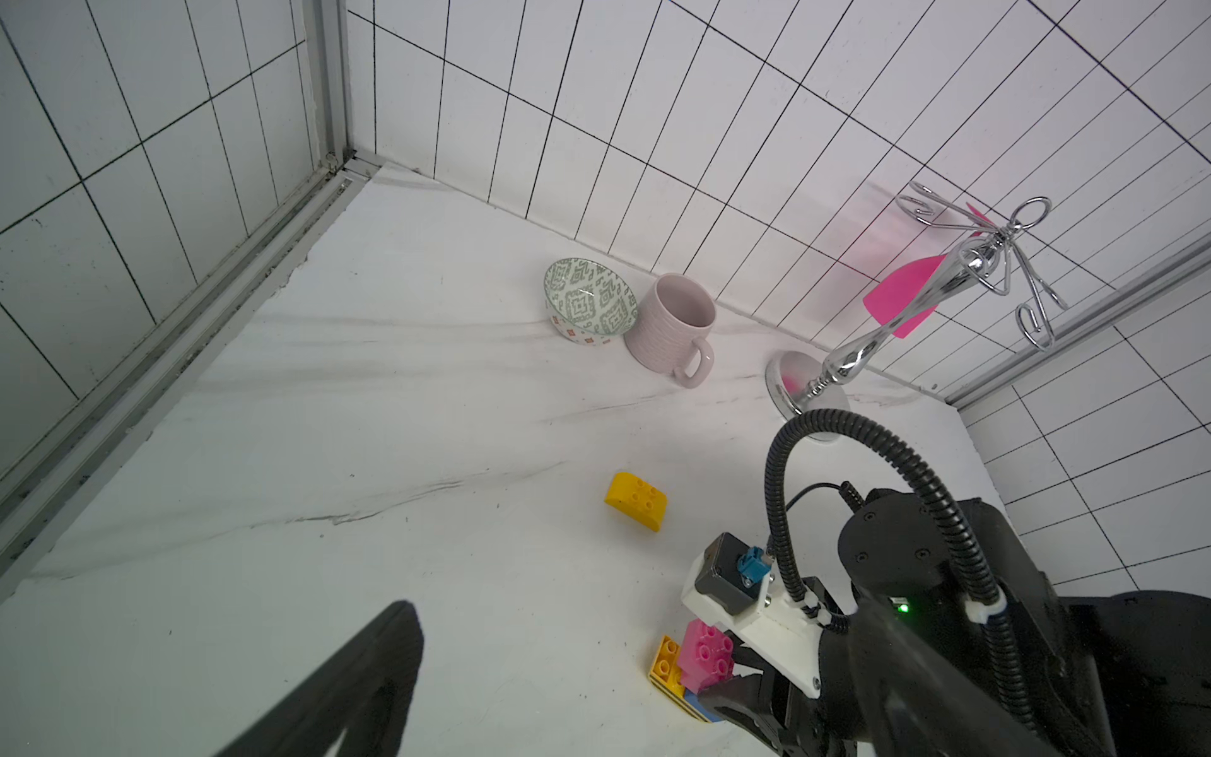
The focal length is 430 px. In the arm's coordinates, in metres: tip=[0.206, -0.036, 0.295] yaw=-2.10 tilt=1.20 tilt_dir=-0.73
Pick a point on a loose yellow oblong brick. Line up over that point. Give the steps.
Loose yellow oblong brick: at (636, 501)
Going straight down, the gripper lands at: (448, 710)
Gap right in the image: about 0.137 m
Gap up in the image: about 0.159 m
Image right, in the arm's axes = (cos(yaw), sin(yaw)) = (cos(-2.10), sin(-2.10)) = (-0.505, -0.863)
Image up, in the arm's axes = (-sin(yaw), cos(yaw)) = (0.863, -0.505)
Move = gap right * image right + gap up * image up = 0.137 * (-0.505, -0.863) + 0.159 * (0.863, -0.505) = (0.068, -0.199) m
Goal = tip + move = (0.206, -0.036) + (0.068, -0.199) = (0.274, -0.235) m
Length of the move = sqrt(0.068^2 + (-0.199)^2) = 0.210 m
Lined up to begin with (within 0.02 m)? 0.210 >= 0.02, so no
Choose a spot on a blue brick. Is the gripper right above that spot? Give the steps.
Blue brick: at (690, 697)
Going straight down, the gripper lands at: (448, 710)
Gap right in the image: about 0.176 m
Gap up in the image: about 0.009 m
Image right, in the arm's axes = (cos(yaw), sin(yaw)) = (cos(-2.10), sin(-2.10)) = (-0.505, -0.863)
Image up, in the arm's axes = (-sin(yaw), cos(yaw)) = (0.863, -0.505)
Move = gap right * image right + gap up * image up = 0.176 * (-0.505, -0.863) + 0.009 * (0.863, -0.505) = (-0.081, -0.156) m
Goal = tip + move = (0.206, -0.036) + (-0.081, -0.156) = (0.125, -0.192) m
Length of the move = sqrt((-0.081)^2 + (-0.156)^2) = 0.176 m
Lined up (within 0.02 m)? 0.176 >= 0.02, so no
